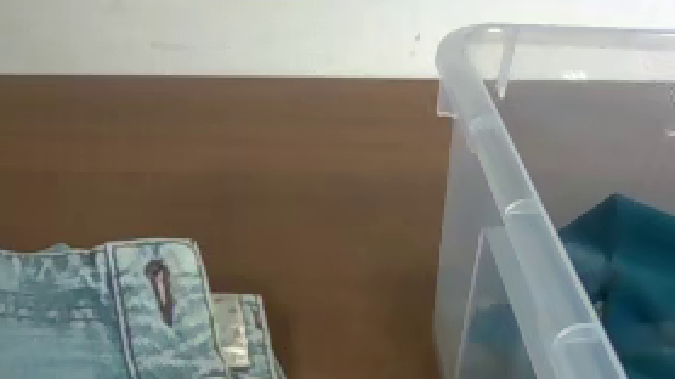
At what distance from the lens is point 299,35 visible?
61.9 centimetres

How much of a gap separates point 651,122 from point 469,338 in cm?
11.9

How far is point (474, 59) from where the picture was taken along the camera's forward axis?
33.3 cm

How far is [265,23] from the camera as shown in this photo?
61.1 centimetres

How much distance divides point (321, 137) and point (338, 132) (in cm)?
1.5

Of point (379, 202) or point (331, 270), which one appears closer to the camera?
point (331, 270)

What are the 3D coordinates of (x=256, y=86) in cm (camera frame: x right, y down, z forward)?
(-6.4, -7.9, 61.4)

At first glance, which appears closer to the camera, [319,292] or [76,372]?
[76,372]

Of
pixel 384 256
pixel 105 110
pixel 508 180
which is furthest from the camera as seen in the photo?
pixel 105 110

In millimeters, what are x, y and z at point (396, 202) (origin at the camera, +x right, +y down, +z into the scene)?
(33, 8, 485)

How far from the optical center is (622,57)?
0.350 m

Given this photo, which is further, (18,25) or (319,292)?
(18,25)

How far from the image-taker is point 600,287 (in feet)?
1.046

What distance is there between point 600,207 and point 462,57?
97mm

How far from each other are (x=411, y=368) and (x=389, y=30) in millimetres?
331

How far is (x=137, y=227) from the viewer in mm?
437

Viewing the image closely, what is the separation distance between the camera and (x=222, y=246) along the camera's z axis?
1.413 feet

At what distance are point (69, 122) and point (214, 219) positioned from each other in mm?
161

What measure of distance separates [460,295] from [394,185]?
6.58 inches

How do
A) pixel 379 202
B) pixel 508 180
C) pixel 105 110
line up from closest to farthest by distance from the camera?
pixel 508 180 → pixel 379 202 → pixel 105 110

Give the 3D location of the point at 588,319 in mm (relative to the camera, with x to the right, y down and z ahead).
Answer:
(56, 30, 193)

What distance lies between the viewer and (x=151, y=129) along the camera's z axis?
541 millimetres

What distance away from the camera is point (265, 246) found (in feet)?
1.427
